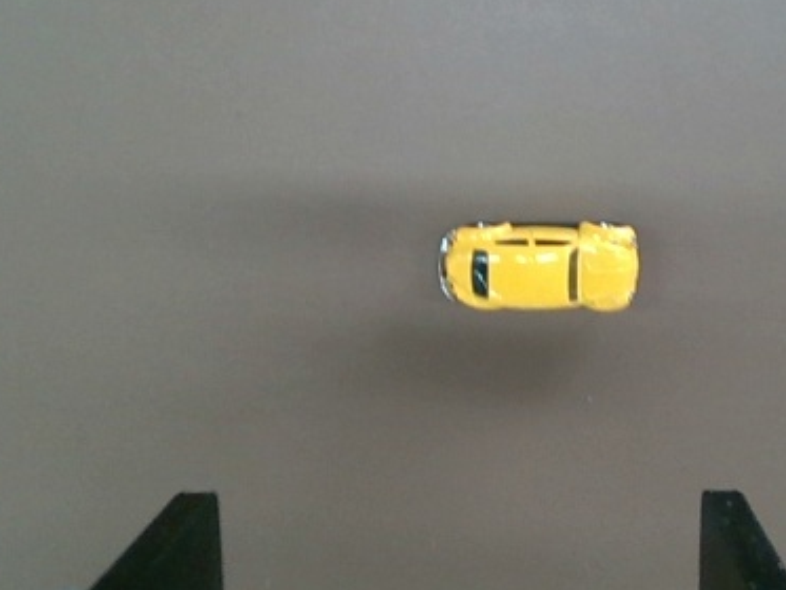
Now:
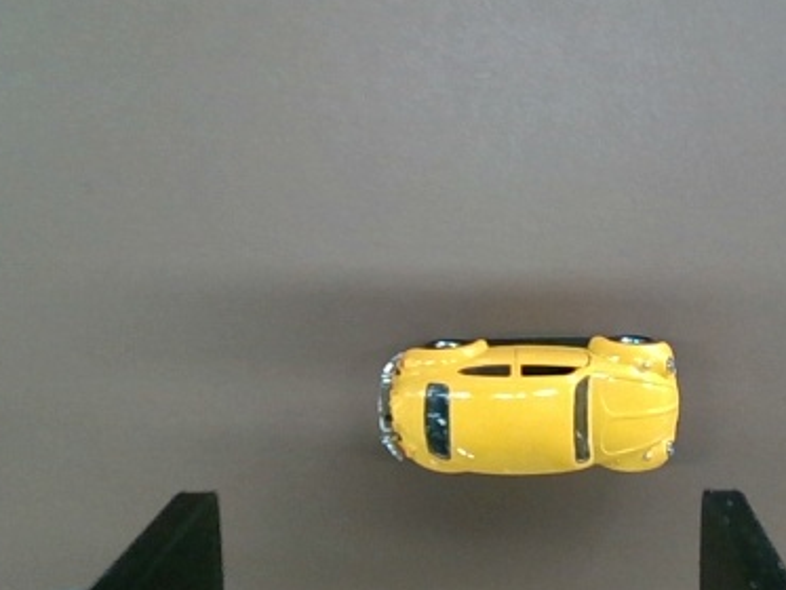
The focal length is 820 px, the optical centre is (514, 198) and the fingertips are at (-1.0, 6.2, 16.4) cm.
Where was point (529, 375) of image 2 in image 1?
[539, 246]
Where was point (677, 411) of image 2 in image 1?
[637, 272]
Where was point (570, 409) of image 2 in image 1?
[565, 268]
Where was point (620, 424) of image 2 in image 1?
[598, 279]
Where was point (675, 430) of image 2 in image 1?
[635, 285]
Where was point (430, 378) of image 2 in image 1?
[475, 246]
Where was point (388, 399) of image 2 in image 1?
[445, 261]
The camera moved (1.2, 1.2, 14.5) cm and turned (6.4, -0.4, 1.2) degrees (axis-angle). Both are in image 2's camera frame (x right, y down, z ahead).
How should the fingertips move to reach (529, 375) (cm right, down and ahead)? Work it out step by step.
In image 1: (539, 246)
Lens distortion: small
Without the rotation = (539, 246) rotated by (-6.4, 0.4, -1.2) degrees = (547, 338)
Shift in y = 338 − 375 = -37 px
Pixels from centre = 338 − 198 = 140 px
Depth = (focal length × move down − pixels from centre × move ahead) / shift = (820 × 1.2 − 140 × 14.5) / (-37) = (984 − 2030) / (-37) = -1046 / (-37) = 28.3 cm
Right of the camera = (x − centre x) × depth / focal length = (529 − 514) × 28.3 / 820 = 0.5 cm
Down from the camera = (y − centre y) × depth / focal length = (375 − 198) × 28.3 / 820 = 6.1 cm
From the fingertips = (right, down, depth) − fingertips = (0.5, 6.1, 28.3) − (-1.0, 6.2, 16.4) = (1.5, -0.1, 11.9) cm
Between the fingers? no
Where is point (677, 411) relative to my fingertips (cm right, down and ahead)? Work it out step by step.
In image 1: (637, 272)
Lens distortion: small
Without the rotation = (637, 272) rotated by (-6.4, 0.4, -1.2) degrees = (647, 363)
Shift in y = 363 − 411 = -48 px
Pixels from centre = 363 − 198 = 165 px
Depth = (focal length × move down − pixels from centre × move ahead) / shift = (820 × 1.2 − 165 × 14.5) / (-48) = (984 − 2392.5) / (-48) = -1408.5 / (-48) = 29.3 cm
Right of the camera = (x − centre x) × depth / focal length = (677 − 514) × 29.3 / 820 = 5.8 cm
Down from the camera = (y − centre y) × depth / focal length = (411 − 198) × 29.3 / 820 = 7.6 cm
From the fingertips = (right, down, depth) − fingertips = (5.8, 7.6, 29.3) − (-1.0, 6.2, 16.4) = (6.8, 1.4, 12.9) cm
Between the fingers? no
